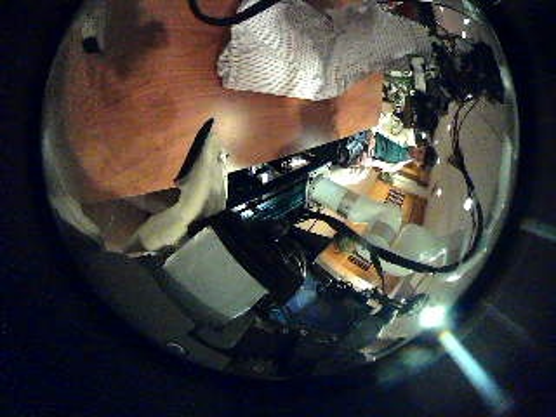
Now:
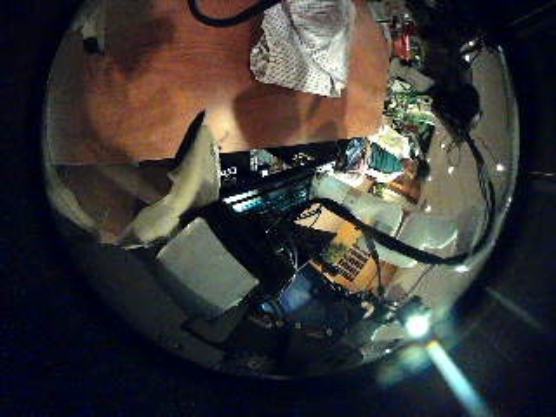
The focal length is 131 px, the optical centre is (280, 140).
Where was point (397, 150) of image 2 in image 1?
[401, 138]
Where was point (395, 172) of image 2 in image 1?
[401, 162]
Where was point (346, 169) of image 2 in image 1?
[348, 164]
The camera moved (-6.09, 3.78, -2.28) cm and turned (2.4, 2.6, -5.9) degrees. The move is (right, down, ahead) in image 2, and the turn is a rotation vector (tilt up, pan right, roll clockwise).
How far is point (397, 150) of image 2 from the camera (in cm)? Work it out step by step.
Match in image 1: (401, 138)
Lens distortion: too large to triangulate
Depth by eye ≈ 91.7 cm
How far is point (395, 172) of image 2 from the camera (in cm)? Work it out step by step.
Match in image 1: (401, 162)
Lens distortion: too large to triangulate
Depth by eye ≈ 99.4 cm
